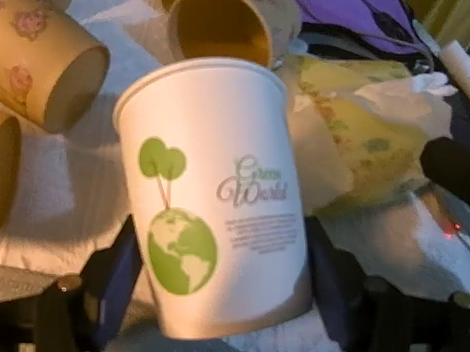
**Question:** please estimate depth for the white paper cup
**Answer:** ~3.5 inches.

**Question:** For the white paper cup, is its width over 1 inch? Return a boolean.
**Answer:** True

